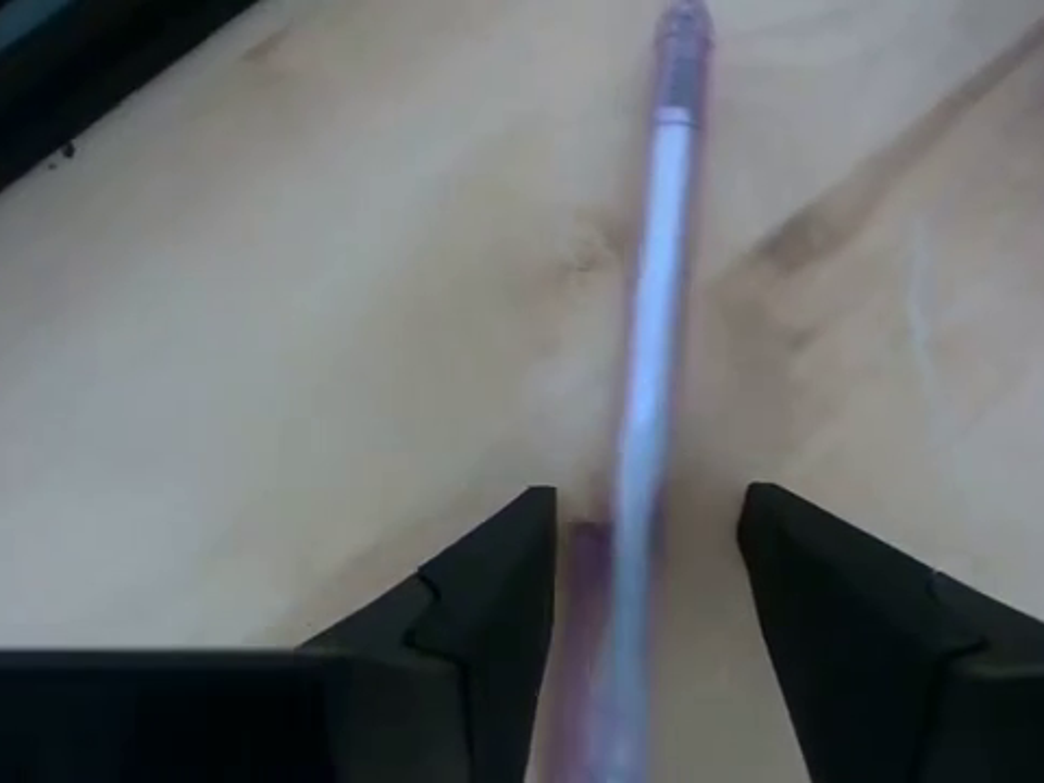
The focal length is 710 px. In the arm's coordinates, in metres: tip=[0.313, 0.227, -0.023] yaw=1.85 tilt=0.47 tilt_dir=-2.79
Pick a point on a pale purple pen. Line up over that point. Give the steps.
Pale purple pen: at (655, 333)
Spot straight below the gripper: (659, 521)
Error right in the image ≈ -0.001 m
Error up in the image ≈ 0.025 m
Image right, in the arm's axes = (cos(yaw), sin(yaw)) = (cos(1.85), sin(1.85)) = (-0.276, 0.961)
Image up, in the arm's axes = (-sin(yaw), cos(yaw)) = (-0.961, -0.276)
Move = error right × image right + error up × image up = -0.001 × (-0.276, 0.961) + 0.025 × (-0.961, -0.276) = (-0.024, -0.008) m
Goal = tip + move = (0.313, 0.227) + (-0.024, -0.008) = (0.289, 0.219) m
Distance to move = √((-0.024)² + (-0.008)²) = 0.025 m
Lined up already (within 0.02 m)? 0.025 ≥ 0.02, so no
